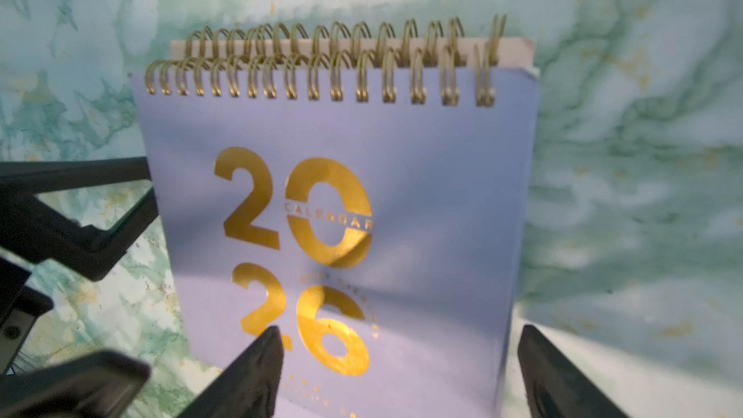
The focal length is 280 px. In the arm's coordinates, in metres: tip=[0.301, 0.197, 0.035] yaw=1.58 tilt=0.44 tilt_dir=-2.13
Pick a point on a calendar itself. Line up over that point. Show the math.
Calendar itself: at (339, 151)
Where the gripper would land: (394, 342)
Gap right in the picture: about -0.017 m
Gap up in the picture: about 0.059 m
Picture right, in the arm's axes = (cos(yaw), sin(yaw)) = (cos(1.58), sin(1.58)) = (-0.009, 1.000)
Picture up, in the arm's axes = (-sin(yaw), cos(yaw)) = (-1.000, -0.009)
Move = gap right * picture right + gap up * picture up = -0.017 * (-0.009, 1.000) + 0.059 * (-1.000, -0.009) = (-0.059, -0.018) m
Goal = tip + move = (0.301, 0.197) + (-0.059, -0.018) = (0.242, 0.179) m
Distance to move = sqrt((-0.059)^2 + (-0.018)^2) = 0.062 m
Already lined up (within 0.02 m)? 0.062 >= 0.02, so no
